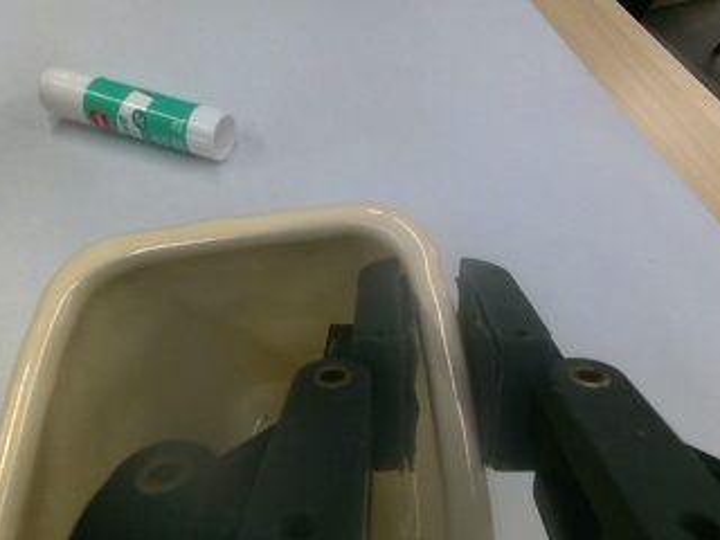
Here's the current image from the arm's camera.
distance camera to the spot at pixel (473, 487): 0.07 meters
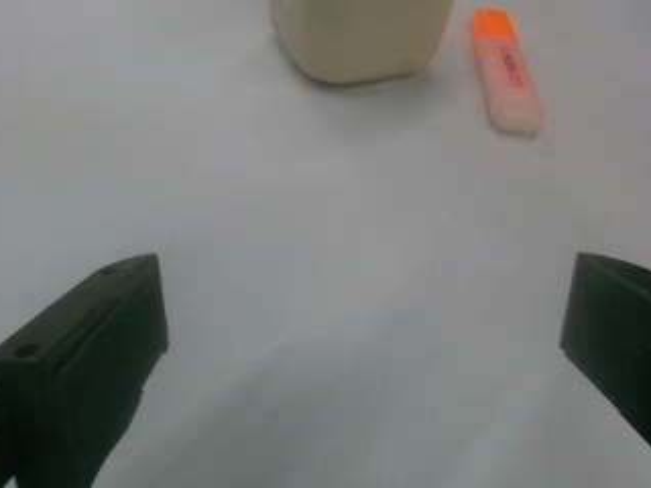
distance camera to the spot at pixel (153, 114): 0.21 meters
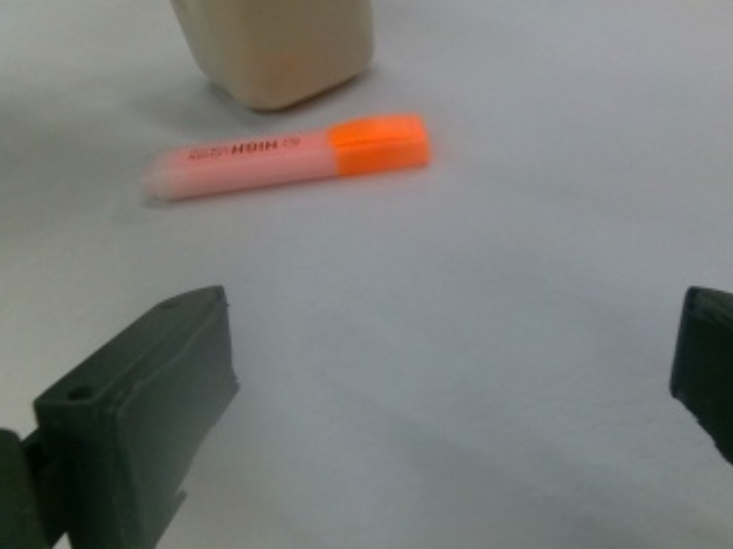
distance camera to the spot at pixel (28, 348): 0.17 meters
